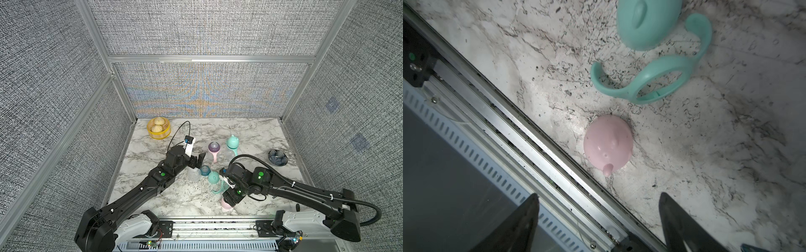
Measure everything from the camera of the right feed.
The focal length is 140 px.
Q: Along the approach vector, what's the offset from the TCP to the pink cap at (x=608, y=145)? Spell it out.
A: sixty-nine millimetres
